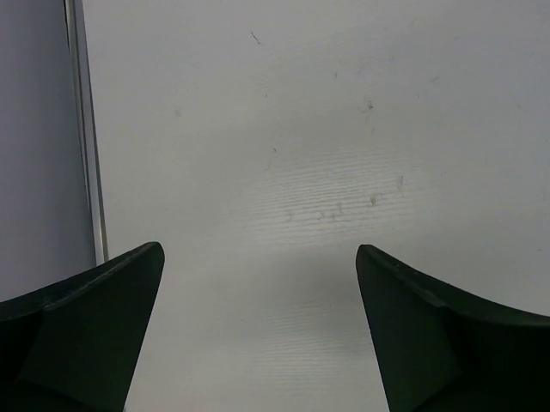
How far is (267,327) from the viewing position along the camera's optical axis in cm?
31.5

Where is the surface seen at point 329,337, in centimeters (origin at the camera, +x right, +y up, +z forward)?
(5.2, -11.4, 30.1)

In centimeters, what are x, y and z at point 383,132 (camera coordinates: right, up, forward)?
(10.1, 7.1, 30.1)

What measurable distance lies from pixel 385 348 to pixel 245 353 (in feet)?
0.763

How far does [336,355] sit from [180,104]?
29.1cm

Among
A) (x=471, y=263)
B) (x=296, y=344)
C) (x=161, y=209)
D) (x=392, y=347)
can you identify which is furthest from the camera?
(x=161, y=209)

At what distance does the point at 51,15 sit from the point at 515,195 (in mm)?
544

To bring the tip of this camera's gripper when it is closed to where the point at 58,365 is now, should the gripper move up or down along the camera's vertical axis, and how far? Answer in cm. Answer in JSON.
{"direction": "down", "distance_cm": 1.9}

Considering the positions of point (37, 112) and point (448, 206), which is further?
point (37, 112)

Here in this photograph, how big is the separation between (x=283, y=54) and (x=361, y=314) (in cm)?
25.6

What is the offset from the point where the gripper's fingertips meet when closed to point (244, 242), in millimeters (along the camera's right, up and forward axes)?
(-21, -13, 175)

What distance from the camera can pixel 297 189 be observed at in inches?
12.43

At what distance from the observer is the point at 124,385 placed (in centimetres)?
11.3

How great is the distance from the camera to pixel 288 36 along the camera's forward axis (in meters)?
0.327

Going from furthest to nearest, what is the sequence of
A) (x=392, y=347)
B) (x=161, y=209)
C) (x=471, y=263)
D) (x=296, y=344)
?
(x=161, y=209) → (x=296, y=344) → (x=471, y=263) → (x=392, y=347)

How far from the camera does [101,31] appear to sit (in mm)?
380

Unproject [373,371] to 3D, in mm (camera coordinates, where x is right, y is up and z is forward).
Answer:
(89, -140, 291)

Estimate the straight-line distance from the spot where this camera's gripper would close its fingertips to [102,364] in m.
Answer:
0.073

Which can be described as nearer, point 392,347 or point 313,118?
point 392,347

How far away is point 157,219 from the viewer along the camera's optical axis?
0.348 metres

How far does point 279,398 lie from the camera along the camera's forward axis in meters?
0.308

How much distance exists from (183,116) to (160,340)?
0.760ft

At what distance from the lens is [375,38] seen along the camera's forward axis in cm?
30.7

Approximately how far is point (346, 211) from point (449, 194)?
0.286ft

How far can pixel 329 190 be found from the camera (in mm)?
309

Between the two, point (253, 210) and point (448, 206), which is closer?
point (448, 206)

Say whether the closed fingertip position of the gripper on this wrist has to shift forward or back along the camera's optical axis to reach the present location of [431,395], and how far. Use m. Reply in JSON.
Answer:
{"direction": "back", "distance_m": 0.067}
